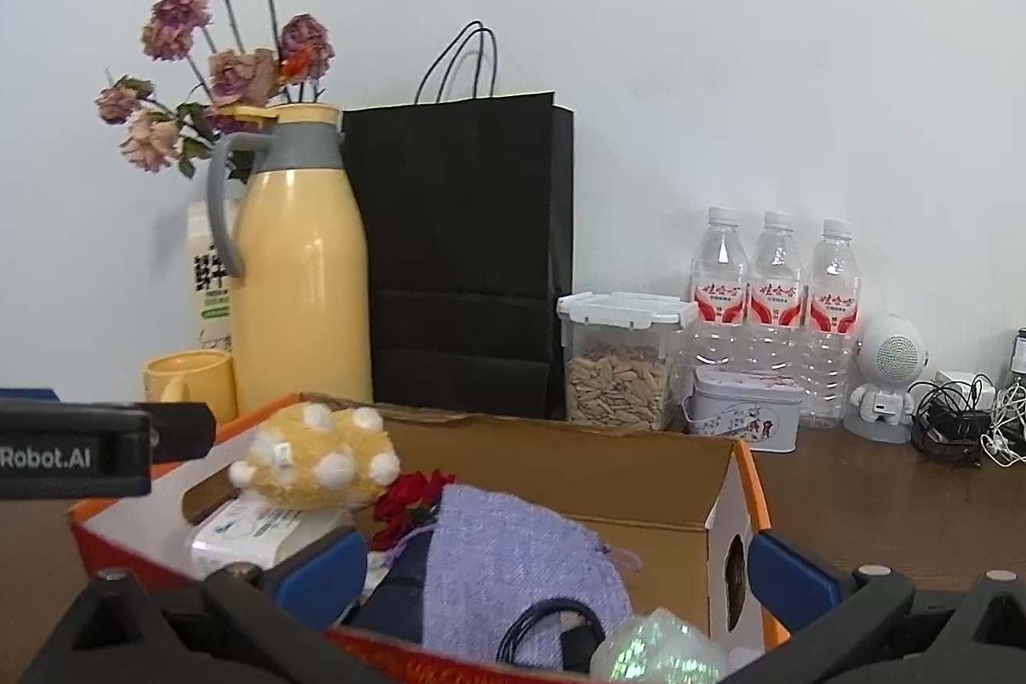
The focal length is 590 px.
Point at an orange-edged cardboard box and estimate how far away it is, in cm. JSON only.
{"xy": [683, 502], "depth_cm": 38.3}
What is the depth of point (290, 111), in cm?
44.3
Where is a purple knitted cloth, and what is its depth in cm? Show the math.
Location: (499, 555)
Edges: (426, 564), (630, 608)
Size in the image = sqrt((630 - 426)**2 + (608 - 564)**2) = 209 px
True size ~ 9.5 cm
Depth = focal length * true size / size in the image = 590 * 9.5 / 209 = 26.8 cm
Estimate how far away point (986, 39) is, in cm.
47.1
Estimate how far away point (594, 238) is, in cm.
64.9
